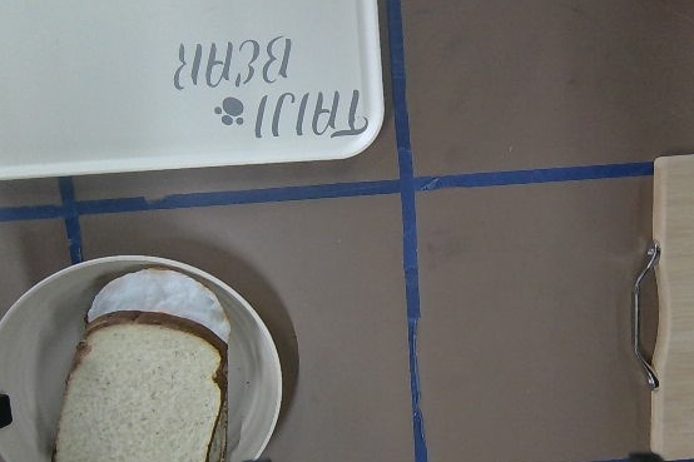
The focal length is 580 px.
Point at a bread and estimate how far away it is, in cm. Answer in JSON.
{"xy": [145, 383], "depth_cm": 40.0}
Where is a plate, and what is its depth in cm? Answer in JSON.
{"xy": [43, 324], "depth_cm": 43.7}
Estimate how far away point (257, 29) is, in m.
0.40
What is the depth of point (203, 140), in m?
0.41
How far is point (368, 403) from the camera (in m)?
0.46
